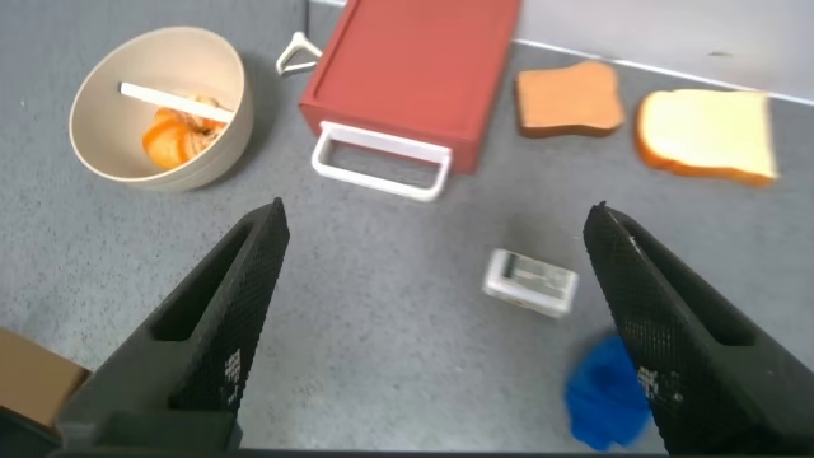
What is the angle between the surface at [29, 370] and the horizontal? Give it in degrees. 26 deg
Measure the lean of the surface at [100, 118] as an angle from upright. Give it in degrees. 28 deg
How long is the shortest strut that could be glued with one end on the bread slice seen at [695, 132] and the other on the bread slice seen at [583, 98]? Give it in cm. 1.5 cm
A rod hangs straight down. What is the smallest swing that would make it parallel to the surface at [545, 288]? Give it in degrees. 88 deg
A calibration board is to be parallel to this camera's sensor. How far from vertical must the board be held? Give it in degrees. 69 deg
